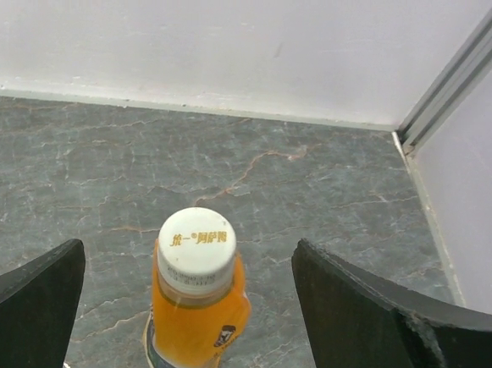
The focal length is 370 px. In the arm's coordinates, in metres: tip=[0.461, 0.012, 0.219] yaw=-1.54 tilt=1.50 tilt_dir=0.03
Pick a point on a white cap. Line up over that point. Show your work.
White cap: at (197, 237)
Where the gripper would land: (188, 245)
Gap right in the picture ≈ 0.002 m
Gap up in the picture ≈ -0.005 m (as if seen from straight overhead; perspective puts the point's pixel above the landing spot)
Picture right, in the arm's axes = (cos(yaw), sin(yaw)) = (cos(-1.54), sin(-1.54)) = (0.031, -1.000)
Picture up, in the arm's axes = (-sin(yaw), cos(yaw)) = (1.000, 0.031)
Move = gap right * picture right + gap up * picture up = 0.002 * (0.031, -1.000) + (-0.005) * (1.000, 0.031) = (-0.005, -0.002) m
New position = tip + move = (0.461, 0.012) + (-0.005, -0.002) = (0.456, 0.010) m
Distance to move = sqrt((-0.005)^2 + (-0.002)^2) = 0.005 m
Lined up already (within 0.02 m)? 0.005 < 0.02, so yes
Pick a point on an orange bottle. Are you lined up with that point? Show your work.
Orange bottle: at (200, 300)
Where the gripper would land: (188, 245)
Gap right in the picture ≈ 0.005 m
Gap up in the picture ≈ -0.021 m
Picture right, in the arm's axes = (cos(yaw), sin(yaw)) = (cos(-1.54), sin(-1.54)) = (0.031, -1.000)
Picture up, in the arm's axes = (-sin(yaw), cos(yaw)) = (1.000, 0.031)
Move = gap right * picture right + gap up * picture up = 0.005 * (0.031, -1.000) + (-0.021) * (1.000, 0.031) = (-0.021, -0.006) m
New position = tip + move = (0.461, 0.012) + (-0.021, -0.006) = (0.440, 0.006) m
Distance to move = sqrt((-0.021)^2 + (-0.006)^2) = 0.022 m
Lined up (within 0.02 m)? 0.022 >= 0.02, so no
